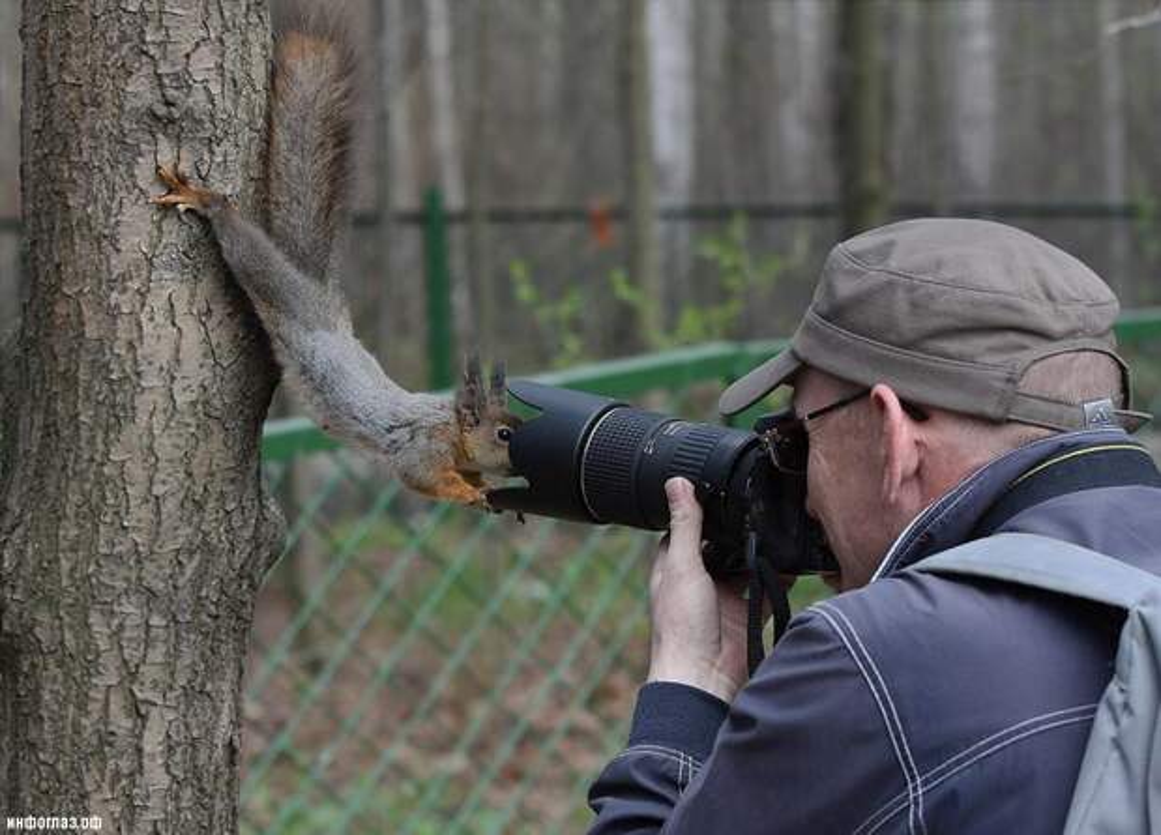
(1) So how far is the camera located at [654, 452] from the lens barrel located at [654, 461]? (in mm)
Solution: 7 mm.
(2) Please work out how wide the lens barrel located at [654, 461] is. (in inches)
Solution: 3.3 in.
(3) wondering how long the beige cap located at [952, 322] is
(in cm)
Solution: 24.0 cm.
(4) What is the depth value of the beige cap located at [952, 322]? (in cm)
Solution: 150.2 cm.
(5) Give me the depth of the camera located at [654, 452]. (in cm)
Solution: 171.0 cm.
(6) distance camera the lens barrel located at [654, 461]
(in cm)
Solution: 170.6 cm.
